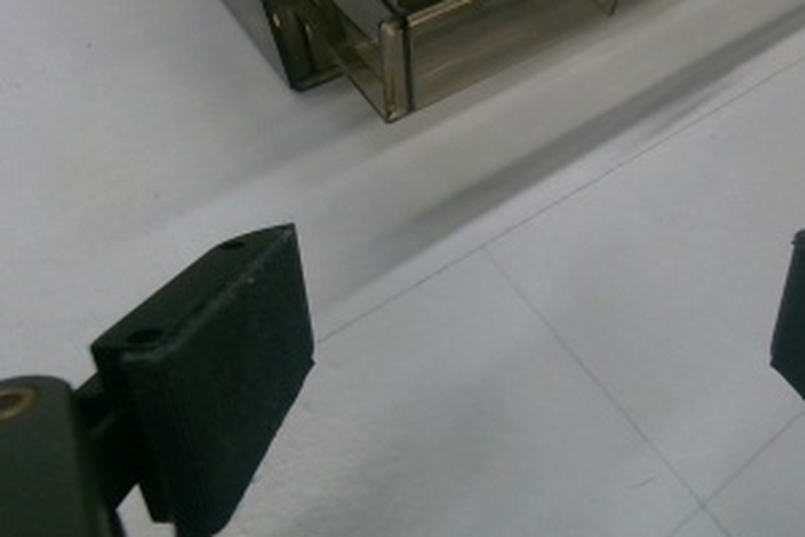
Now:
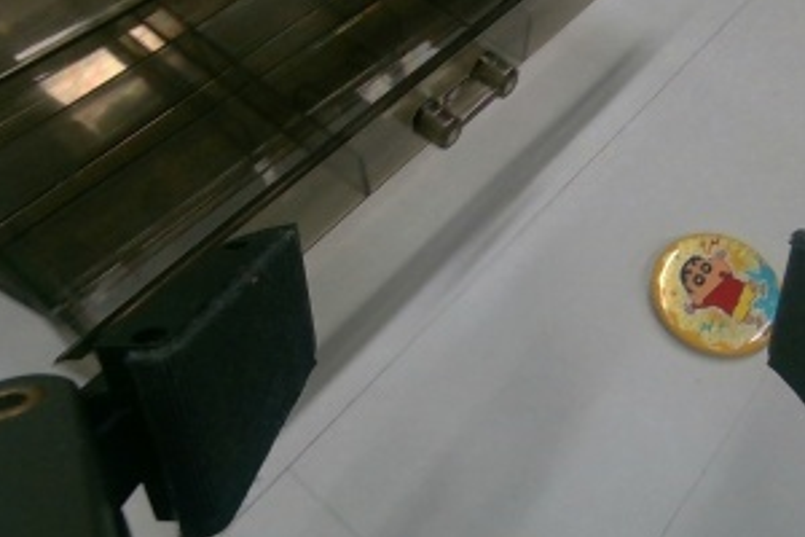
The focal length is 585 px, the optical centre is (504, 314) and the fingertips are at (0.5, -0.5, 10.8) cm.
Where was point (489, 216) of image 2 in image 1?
[688, 90]
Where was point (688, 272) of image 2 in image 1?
out of view
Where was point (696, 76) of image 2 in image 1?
out of view
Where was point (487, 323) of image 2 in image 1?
[676, 175]
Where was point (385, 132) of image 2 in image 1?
out of view
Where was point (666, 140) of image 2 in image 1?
out of view
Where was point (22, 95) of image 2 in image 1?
out of view
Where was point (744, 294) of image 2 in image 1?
out of view
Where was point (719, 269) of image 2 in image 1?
out of view
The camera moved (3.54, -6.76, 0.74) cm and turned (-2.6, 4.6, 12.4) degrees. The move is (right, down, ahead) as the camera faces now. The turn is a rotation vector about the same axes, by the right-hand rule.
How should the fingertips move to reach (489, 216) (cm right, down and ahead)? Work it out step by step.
In image 1: (688, 90)
Lens distortion: small
With the camera's turn undone = (688, 90) rotated by (2.6, -4.6, -12.4) degrees = (586, 34)
Disparity in y = 34 - 216 = -182 px
Pixels from centre = 34 - 314 = -280 px
Depth = (focal length * move down - pixels from centre * move ahead) / disparity = (585 * (-6.76) - (-280) * 0.74) / (-182) = (-3954.6 - (-207.2)) / (-182) = -3747.4 / (-182) = 20.6 cm
Right of the camera = (x - centre x) * depth / focal length = (489 - 504) * 20.6 / 585 = -0.5 cm
Down from the camera = (y - centre y) * depth / focal length = (216 - 314) * 20.6 / 585 = -3.5 cm
From the fingertips = (right, down, depth) - fingertips = (-0.5, -3.5, 20.6) - (0.5, -0.5, 10.8) = (-1.0, -3.0, 9.8) cm
Would closing now pinch that exact spot? no
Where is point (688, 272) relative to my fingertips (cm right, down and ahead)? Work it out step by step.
In image 1: out of view, so can't triangulate
Depth by eye: about 19.0 cm
Right of the camera = (x - centre x) * depth / focal length = (688 - 504) * 19.0 / 585 = 6.0 cm
Down from the camera = (y - centre y) * depth / focal length = (272 - 314) * 19.0 / 585 = -1.4 cm
From the fingertips = (right, down, depth) - fingertips = (6.0, -1.4, 19.0) - (0.5, -0.5, 10.8) = (5.5, -0.9, 8.2) cm
Would closing now pinch that exact spot? no
